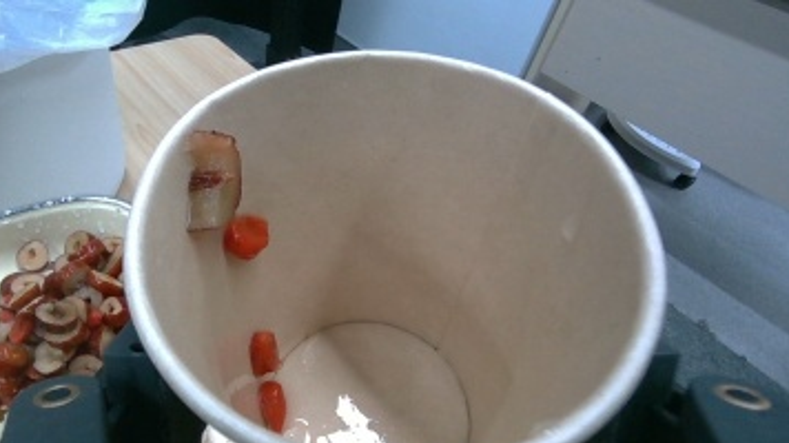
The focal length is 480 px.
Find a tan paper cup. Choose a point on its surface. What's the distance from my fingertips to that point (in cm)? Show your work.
Where the fingertips would meet: pixel (362, 293), depth ≈ 11.2 cm
Tan paper cup: pixel (451, 284), depth ≈ 14.1 cm
Forward = object depth - fingertip depth = 14.1 - 11.2 = 2.9 cm
Right of the fingertips ≈ 2.8 cm
Down from the fingertips ≈ -0.1 cm
Straight-line distance = √(forward² + right² + down²) = √(2.9² + 2.8² + (-0.1)²) = 4.0 cm
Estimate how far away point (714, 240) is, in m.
1.49
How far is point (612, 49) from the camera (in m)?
1.21
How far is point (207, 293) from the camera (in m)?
0.10
